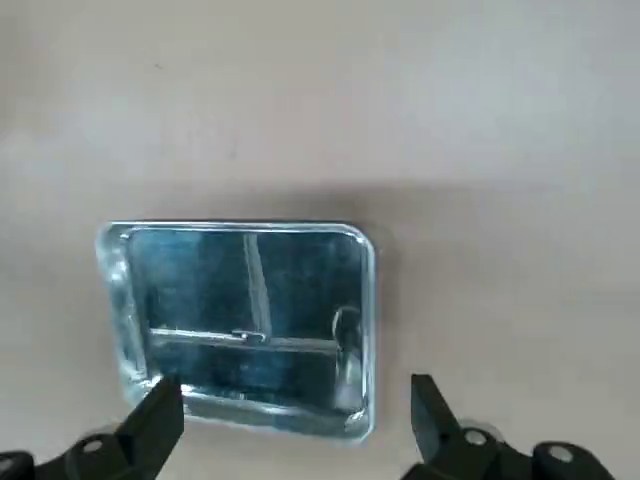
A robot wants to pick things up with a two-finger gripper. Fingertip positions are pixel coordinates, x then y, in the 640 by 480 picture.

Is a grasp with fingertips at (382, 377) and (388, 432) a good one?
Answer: No

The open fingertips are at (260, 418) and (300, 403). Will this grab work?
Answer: No

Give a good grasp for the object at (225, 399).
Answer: [[263, 384], [268, 432]]

